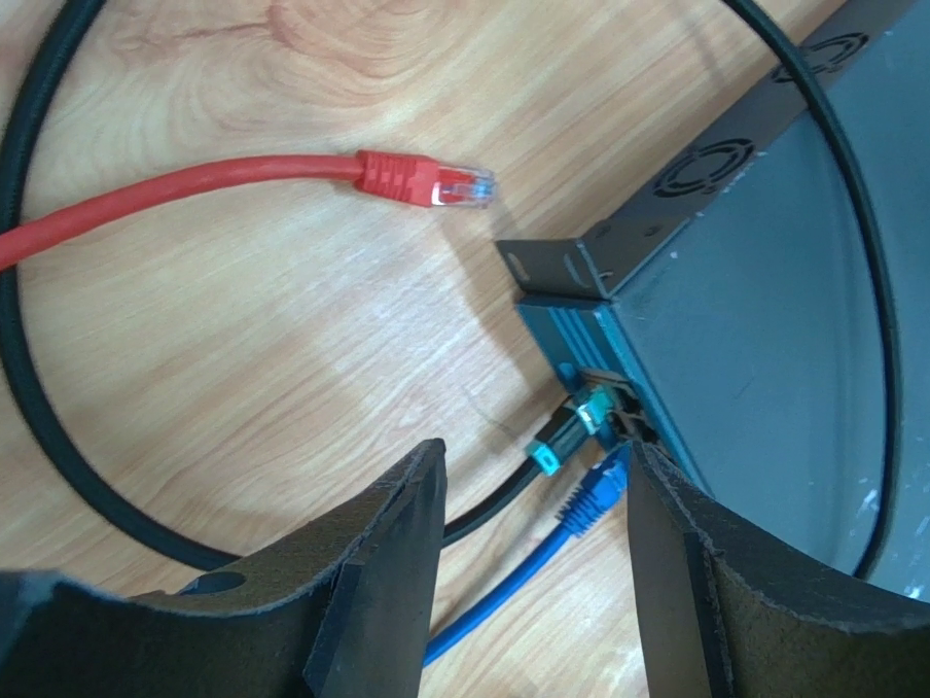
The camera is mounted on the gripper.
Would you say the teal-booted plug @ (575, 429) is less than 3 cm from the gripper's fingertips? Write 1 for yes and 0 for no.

0

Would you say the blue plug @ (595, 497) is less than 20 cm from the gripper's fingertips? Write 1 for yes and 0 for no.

1

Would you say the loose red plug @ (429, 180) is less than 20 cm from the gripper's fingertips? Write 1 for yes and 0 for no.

1

